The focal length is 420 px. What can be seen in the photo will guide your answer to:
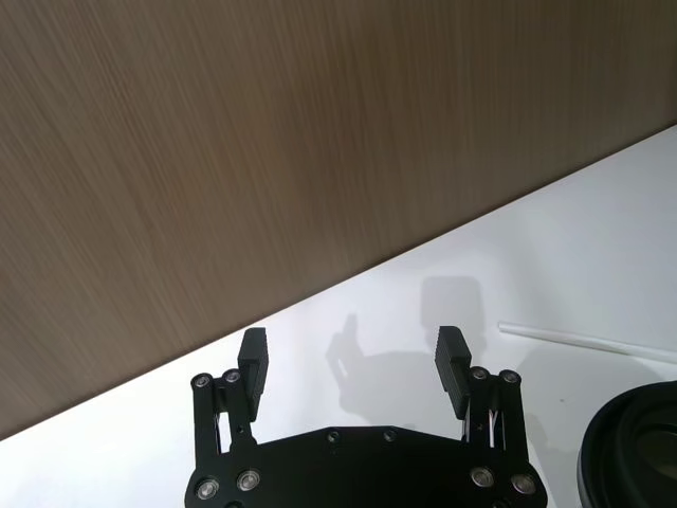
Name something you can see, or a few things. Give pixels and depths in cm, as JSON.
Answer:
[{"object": "straw", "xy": [587, 341], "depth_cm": 29.7}]

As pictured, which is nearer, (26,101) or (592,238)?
(26,101)

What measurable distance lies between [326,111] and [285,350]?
210mm

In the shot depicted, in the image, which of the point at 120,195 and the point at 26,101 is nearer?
the point at 26,101

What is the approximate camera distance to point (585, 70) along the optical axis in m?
0.471

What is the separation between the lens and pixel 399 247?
45.6 centimetres

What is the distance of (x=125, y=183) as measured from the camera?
312 millimetres

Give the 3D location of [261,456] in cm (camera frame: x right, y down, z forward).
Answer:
(-2.2, 5.9, 12.1)

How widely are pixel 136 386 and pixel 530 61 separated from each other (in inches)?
19.72

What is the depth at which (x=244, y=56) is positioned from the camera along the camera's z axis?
1.032ft

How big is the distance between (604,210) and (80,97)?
1.599 ft

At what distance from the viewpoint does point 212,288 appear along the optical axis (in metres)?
0.376

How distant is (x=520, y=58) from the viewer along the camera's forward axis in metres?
0.426

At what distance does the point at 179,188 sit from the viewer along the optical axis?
13.02 inches

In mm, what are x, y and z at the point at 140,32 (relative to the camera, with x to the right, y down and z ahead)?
(-134, -152, 280)

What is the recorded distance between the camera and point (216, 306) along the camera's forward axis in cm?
38.5

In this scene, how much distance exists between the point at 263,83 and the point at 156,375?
0.887 ft
